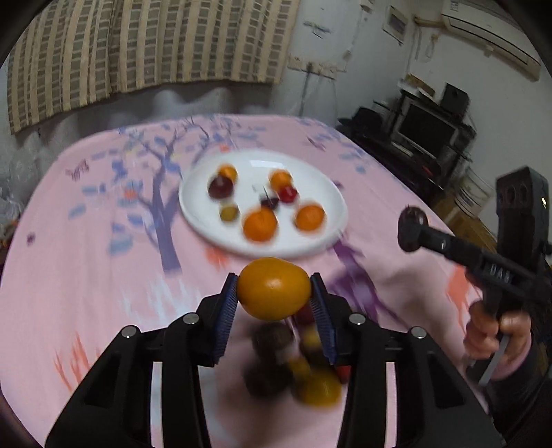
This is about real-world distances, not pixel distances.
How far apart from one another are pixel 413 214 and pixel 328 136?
1.795 ft

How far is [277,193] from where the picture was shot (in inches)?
13.52

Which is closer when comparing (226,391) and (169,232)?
(226,391)

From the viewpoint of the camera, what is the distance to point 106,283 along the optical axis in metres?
0.188

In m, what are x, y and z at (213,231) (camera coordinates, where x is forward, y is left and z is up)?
(0.269, 0.077, -0.007)

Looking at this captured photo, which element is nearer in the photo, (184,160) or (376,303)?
(376,303)

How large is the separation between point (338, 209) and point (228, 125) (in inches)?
15.77

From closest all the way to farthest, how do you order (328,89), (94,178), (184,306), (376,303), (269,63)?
(184,306) < (376,303) < (94,178) < (269,63) < (328,89)

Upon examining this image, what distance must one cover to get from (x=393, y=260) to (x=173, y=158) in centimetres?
45.0

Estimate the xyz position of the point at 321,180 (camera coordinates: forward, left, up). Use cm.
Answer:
(37.8, -8.8, 8.5)

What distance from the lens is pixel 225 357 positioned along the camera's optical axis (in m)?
0.171

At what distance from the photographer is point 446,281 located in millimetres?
278

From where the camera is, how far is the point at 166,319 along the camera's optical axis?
184 millimetres

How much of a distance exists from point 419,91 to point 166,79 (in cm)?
144.1

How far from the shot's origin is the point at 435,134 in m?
1.008

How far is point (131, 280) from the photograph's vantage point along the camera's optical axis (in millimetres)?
202

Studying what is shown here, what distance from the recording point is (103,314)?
0.528ft

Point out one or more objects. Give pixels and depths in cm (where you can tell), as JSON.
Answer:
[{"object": "white plate", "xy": [324, 234]}, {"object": "striped curtain", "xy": [138, 45]}, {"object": "pink tablecloth", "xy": [104, 241], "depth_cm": 22.4}, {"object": "orange fruit", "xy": [273, 288], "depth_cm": 10.0}]
